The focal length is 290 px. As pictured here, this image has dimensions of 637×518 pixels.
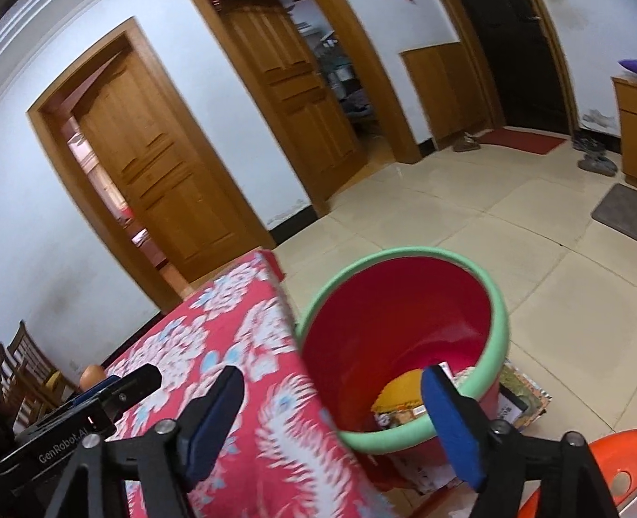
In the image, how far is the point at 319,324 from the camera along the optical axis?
1.200 ft

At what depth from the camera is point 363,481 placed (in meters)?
0.152

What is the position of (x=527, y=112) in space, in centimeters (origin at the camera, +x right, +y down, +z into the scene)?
(176.7, -135.8, 174.6)

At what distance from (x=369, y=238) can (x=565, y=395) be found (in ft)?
3.915

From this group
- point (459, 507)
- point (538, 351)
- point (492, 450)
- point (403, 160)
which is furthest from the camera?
point (403, 160)

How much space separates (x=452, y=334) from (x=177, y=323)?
0.478 meters

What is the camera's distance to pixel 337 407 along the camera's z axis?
1.172ft

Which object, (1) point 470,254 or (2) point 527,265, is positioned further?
(1) point 470,254

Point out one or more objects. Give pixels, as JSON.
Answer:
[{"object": "orange plastic stool", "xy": [610, 465]}, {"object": "wooden chair", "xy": [28, 376]}]

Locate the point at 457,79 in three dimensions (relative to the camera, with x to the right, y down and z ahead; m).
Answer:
(1.138, -1.578, 1.887)

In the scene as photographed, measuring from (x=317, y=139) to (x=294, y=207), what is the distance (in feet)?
2.246

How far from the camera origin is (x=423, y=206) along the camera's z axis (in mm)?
1518

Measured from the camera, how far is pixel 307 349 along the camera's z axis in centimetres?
33.9

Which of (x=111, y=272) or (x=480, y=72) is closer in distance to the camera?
(x=111, y=272)

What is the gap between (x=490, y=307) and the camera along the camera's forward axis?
9.44 inches

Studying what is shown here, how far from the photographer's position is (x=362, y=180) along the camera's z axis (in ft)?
7.538

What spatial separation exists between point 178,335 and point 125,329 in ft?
6.188

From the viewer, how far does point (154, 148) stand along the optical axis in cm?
173.3
